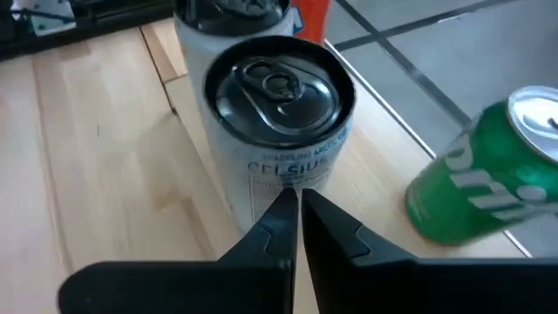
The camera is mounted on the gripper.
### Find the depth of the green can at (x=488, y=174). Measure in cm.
15.3 centimeters.

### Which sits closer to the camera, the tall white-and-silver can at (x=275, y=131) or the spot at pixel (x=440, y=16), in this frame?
The tall white-and-silver can at (x=275, y=131).

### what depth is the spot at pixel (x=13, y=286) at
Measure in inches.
9.5 inches.

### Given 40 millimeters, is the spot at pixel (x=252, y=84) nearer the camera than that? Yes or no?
No.

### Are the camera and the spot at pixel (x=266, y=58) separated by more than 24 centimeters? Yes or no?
No.

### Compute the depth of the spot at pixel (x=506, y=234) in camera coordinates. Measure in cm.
23.8 centimeters.

